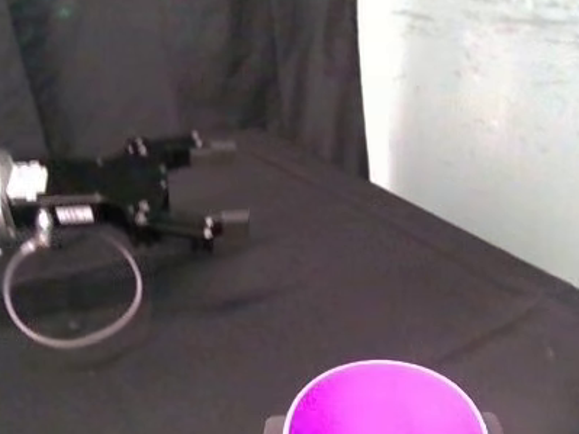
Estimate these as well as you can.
Question: For this image, determine the depth of point (x=434, y=392). (in mm) A rough figure will do.
Answer: I'd estimate 155 millimeters.

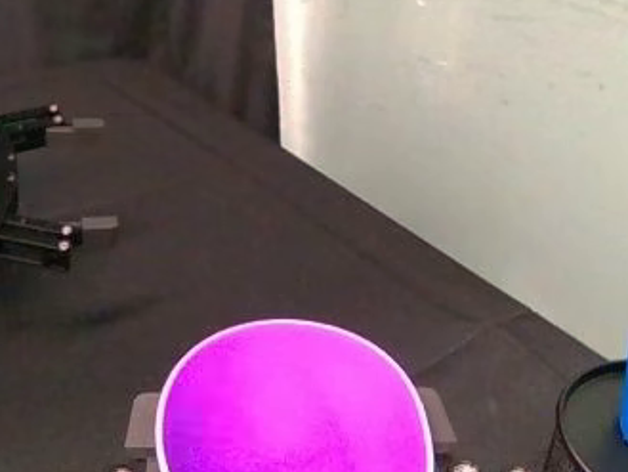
Question: For this image, determine the depth of point (x=460, y=201). (in mm) A rough figure will do.
Answer: I'd estimate 954 millimeters.

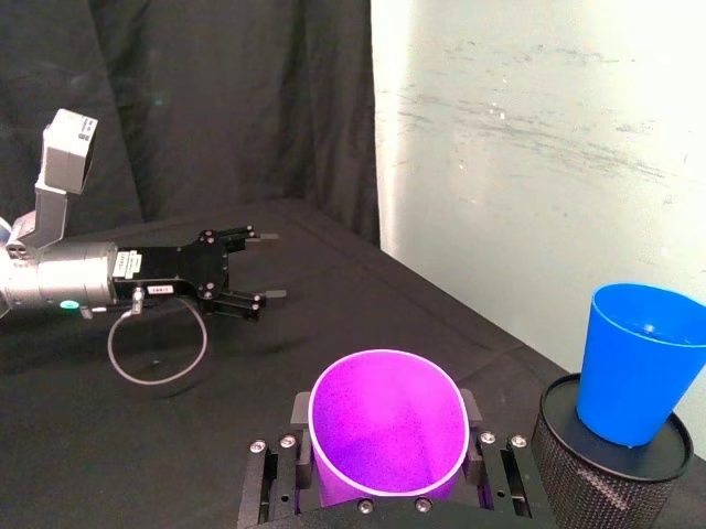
Question: For this image, determine the depth of point (x=268, y=313). (in mm) A rough figure will do.
Answer: I'd estimate 543 millimeters.

